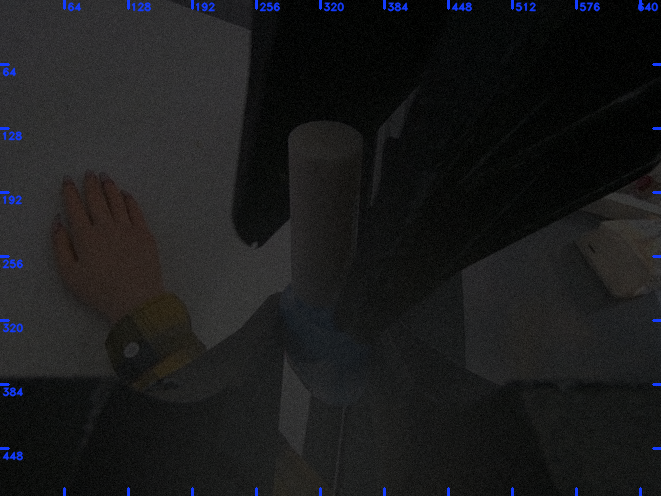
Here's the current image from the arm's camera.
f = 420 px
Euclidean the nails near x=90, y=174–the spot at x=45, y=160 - 2.1in
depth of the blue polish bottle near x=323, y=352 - 4.5in
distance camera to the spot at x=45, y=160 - 17.5in
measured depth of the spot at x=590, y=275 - 23.5in
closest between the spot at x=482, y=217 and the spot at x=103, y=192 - The spot at x=482, y=217
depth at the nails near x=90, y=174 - 17.5in
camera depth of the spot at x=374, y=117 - 4.9in
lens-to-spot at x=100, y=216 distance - 15.9in
